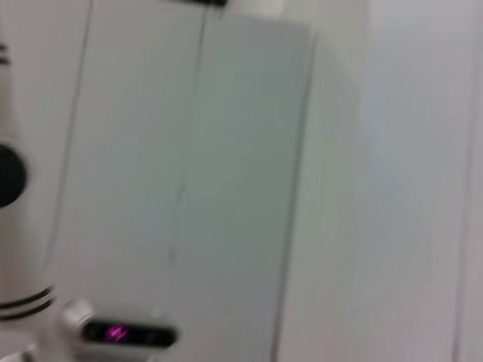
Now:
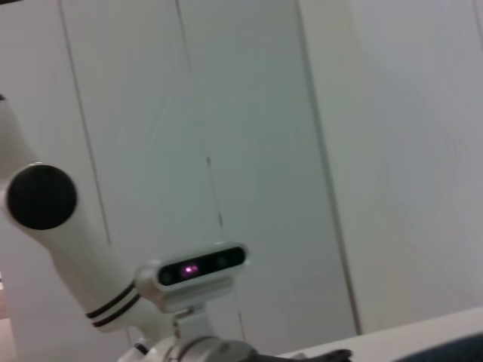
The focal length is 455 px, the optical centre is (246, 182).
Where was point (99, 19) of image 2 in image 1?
[122, 30]
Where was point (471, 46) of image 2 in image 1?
[459, 165]
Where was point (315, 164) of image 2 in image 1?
[279, 229]
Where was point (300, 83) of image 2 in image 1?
[289, 150]
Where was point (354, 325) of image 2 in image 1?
out of view
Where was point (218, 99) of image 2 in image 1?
[209, 139]
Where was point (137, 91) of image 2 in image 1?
[134, 106]
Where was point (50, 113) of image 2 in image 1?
[41, 98]
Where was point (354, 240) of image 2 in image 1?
[294, 316]
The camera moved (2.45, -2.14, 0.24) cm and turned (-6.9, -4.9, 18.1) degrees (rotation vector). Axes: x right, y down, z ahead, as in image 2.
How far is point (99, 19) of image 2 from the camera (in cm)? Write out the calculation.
Same point in image 1: (122, 30)
Lens distortion: small
Corrected for the turn = (122, 30) rotated by (6.9, 4.9, -18.1) degrees = (108, 14)
Disparity in x = 108 - 99 = 9 px, too small to triangulate
Depth by eye ≈ 140.0 cm
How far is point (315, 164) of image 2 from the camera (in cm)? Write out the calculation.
Same point in image 1: (279, 229)
Lens distortion: small
Corrected for the turn = (279, 229) rotated by (6.9, 4.9, -18.1) degrees = (322, 156)
Disparity in y = 156 - 164 = -8 px, too small to triangulate
Depth by eye ≈ 142.3 cm
